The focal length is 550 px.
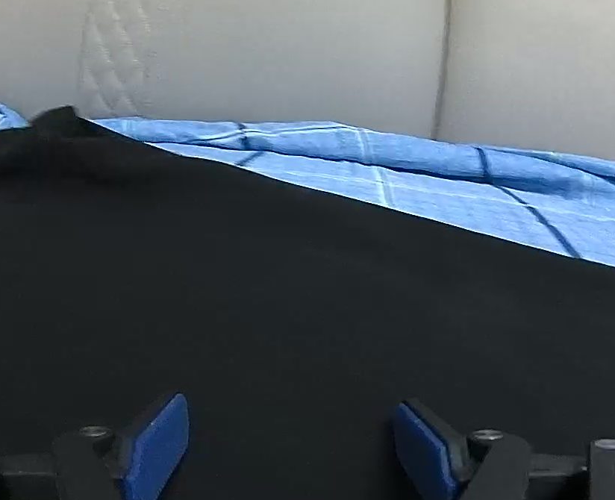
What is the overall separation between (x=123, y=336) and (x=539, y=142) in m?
0.458

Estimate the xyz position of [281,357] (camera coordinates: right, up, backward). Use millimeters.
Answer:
(-7, -30, -156)

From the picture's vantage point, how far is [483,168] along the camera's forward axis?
466 mm

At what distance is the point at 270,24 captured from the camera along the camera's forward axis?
0.519 m

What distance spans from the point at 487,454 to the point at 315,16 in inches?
19.95

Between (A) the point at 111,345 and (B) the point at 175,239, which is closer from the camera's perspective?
(A) the point at 111,345

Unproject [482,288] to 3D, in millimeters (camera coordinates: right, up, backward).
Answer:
(62, -13, -191)

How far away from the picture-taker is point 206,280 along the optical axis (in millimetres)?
181

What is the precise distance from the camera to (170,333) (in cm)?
16.2

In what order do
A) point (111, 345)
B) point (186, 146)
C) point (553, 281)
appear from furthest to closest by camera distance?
point (186, 146)
point (553, 281)
point (111, 345)

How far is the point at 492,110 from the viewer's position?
1.676ft

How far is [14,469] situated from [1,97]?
60.4cm

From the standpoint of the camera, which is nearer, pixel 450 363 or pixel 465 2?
pixel 450 363

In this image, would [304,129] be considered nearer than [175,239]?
No

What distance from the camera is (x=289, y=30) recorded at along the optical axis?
0.519 metres

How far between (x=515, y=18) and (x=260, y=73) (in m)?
0.263

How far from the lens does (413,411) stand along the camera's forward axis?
0.123 m

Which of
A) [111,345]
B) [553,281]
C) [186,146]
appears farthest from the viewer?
[186,146]

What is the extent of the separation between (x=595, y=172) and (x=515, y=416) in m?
0.406

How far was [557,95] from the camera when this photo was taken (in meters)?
0.494

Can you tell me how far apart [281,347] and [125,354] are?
0.046 m

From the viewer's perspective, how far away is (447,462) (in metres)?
0.093

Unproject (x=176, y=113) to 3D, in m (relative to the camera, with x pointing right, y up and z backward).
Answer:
(-0.128, 0.135, -0.532)
